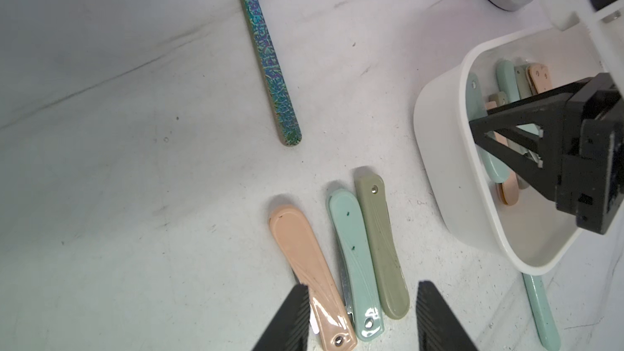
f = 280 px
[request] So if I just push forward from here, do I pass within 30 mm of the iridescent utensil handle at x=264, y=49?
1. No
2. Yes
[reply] 1
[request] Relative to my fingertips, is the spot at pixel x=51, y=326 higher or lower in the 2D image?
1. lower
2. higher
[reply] 1
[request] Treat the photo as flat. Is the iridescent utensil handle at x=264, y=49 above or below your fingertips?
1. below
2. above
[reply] 2
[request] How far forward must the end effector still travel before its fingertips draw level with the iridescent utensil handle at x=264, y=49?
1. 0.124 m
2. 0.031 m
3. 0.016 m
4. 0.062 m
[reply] 1
